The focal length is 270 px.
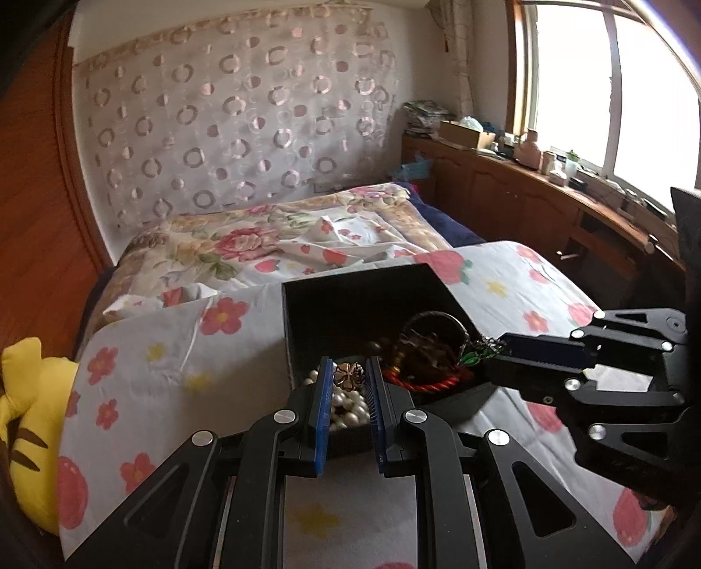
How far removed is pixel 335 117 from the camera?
158.5cm

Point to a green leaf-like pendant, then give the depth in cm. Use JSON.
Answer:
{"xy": [476, 356], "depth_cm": 13.8}

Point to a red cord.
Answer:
(432, 388)

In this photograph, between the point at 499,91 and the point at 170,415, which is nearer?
the point at 170,415

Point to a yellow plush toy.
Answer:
(26, 416)

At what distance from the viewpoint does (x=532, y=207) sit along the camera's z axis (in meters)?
1.063

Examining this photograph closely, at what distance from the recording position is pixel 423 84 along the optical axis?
1591 millimetres

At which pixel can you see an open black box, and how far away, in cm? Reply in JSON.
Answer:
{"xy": [351, 307], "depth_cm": 22.6}

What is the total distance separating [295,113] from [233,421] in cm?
189.2

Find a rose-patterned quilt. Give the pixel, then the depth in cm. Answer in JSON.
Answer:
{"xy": [246, 245], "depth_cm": 89.9}

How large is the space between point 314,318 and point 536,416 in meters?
0.205

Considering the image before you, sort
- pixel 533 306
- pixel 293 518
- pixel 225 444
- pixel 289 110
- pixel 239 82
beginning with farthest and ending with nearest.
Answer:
pixel 289 110
pixel 239 82
pixel 533 306
pixel 293 518
pixel 225 444

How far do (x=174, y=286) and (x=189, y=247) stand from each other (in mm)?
233

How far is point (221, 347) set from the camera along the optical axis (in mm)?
227

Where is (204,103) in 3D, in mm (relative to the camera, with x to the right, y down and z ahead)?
(-926, -1242, 1190)

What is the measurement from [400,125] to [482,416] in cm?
217.5

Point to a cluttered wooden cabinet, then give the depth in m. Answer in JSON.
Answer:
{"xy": [526, 193], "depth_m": 1.070}

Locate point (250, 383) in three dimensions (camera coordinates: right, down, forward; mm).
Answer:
(-80, 69, 200)

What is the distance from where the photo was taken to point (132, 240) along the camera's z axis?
0.915 metres

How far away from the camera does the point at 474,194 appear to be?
141.4 cm

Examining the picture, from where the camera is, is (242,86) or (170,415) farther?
(242,86)

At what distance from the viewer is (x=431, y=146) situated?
160.5 cm

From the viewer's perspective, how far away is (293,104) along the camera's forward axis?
4.700ft
